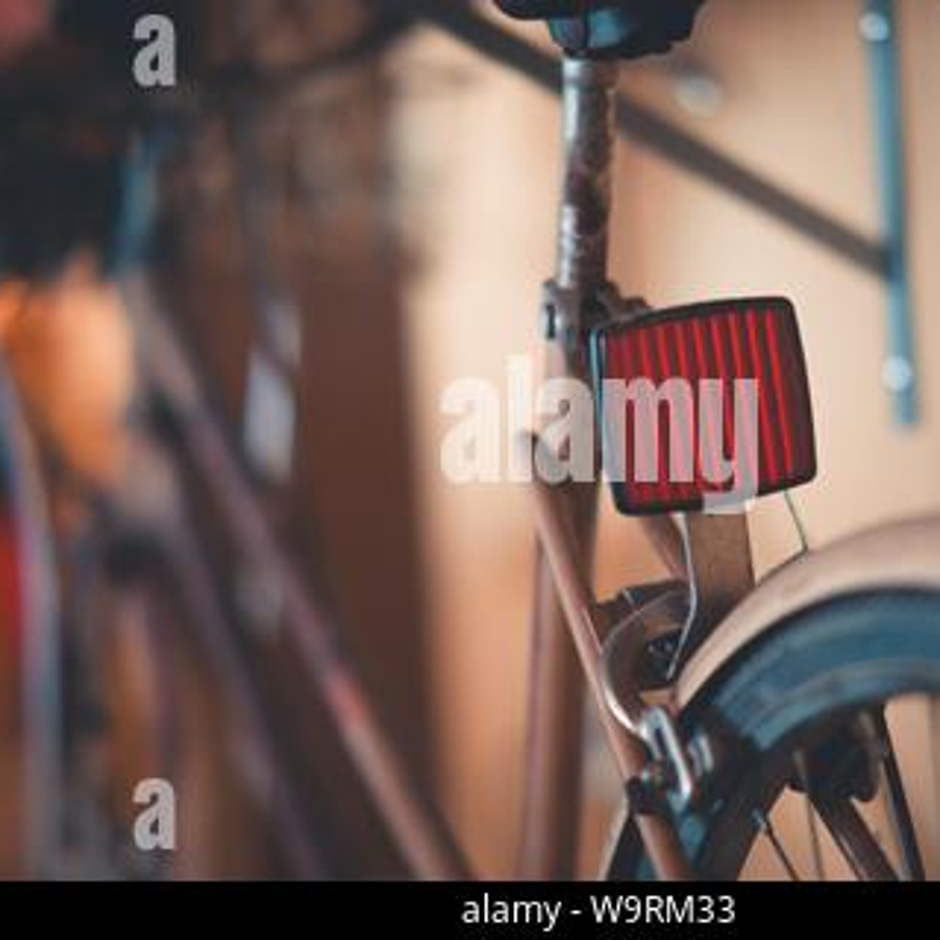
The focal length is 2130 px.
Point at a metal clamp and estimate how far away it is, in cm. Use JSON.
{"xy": [674, 759], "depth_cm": 85.5}
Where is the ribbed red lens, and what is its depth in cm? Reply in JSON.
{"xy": [703, 406], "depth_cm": 84.9}
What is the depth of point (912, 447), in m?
1.14
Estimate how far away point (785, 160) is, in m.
1.20
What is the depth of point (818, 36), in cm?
118.1
